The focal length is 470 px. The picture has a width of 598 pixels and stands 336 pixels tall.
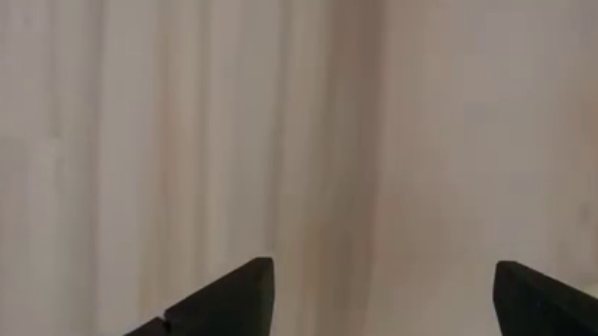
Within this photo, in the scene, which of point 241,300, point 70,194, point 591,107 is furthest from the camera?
point 70,194

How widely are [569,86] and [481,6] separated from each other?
57 mm

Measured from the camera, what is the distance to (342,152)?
229mm

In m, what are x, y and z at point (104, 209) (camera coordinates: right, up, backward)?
(-0.097, -0.021, -0.246)

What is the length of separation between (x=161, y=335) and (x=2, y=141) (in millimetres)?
232

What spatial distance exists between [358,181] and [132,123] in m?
0.117

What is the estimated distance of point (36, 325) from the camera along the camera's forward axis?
0.813ft

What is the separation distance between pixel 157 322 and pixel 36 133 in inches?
8.48

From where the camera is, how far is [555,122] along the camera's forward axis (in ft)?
0.702

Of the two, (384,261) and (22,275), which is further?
(22,275)

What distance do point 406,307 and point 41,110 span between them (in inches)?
8.22

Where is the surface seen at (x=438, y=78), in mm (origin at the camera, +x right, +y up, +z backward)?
(68, 43, -224)

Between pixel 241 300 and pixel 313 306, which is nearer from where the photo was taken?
pixel 241 300

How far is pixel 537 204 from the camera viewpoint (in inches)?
8.37

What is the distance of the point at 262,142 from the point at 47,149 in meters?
0.111

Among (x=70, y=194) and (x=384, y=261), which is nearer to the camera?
(x=384, y=261)

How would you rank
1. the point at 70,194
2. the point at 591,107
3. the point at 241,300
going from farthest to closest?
the point at 70,194 → the point at 591,107 → the point at 241,300

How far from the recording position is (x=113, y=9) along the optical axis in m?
0.253

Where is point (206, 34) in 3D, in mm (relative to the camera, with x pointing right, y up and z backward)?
(-45, 66, -244)

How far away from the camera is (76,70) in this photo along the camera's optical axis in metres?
0.254

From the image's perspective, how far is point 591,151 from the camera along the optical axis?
21.0 cm

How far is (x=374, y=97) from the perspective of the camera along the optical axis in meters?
0.229

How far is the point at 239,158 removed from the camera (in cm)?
23.7
